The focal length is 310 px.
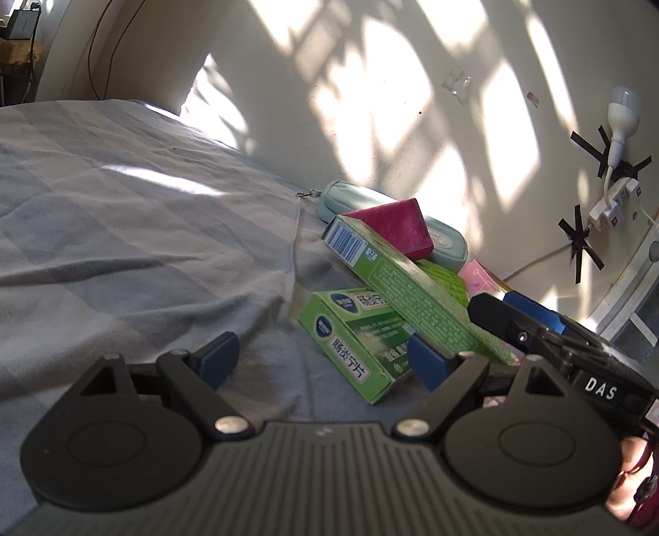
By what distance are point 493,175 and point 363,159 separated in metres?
0.24

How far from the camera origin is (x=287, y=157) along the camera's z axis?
1.622 feet

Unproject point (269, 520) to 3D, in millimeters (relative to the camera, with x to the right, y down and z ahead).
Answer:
(-8, 42, 37)

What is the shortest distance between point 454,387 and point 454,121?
0.50 meters

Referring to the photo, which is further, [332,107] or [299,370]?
[332,107]

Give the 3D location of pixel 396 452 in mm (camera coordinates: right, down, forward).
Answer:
(15, 38, 54)

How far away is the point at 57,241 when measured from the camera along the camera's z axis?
0.431 ft

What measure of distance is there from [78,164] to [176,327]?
19.0cm

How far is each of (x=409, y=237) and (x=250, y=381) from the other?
0.25 meters

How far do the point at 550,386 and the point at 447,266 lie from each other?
326 mm

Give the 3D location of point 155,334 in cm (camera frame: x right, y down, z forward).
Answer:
(-8.2, 3.4, 13.4)

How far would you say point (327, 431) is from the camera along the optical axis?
0.201 ft

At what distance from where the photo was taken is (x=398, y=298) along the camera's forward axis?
204 millimetres

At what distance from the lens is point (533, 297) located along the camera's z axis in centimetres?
58.9

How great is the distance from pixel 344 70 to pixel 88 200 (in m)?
0.42

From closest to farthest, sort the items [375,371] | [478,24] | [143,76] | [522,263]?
[375,371] < [478,24] < [143,76] < [522,263]

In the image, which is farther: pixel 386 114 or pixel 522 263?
pixel 522 263

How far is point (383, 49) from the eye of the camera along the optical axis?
1.302 ft

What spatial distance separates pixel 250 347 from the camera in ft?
0.54

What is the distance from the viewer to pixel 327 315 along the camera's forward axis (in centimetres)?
19.5

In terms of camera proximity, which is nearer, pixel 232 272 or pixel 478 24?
pixel 232 272

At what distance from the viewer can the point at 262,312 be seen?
186mm

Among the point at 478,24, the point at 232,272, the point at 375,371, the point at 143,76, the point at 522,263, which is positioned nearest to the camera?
the point at 375,371
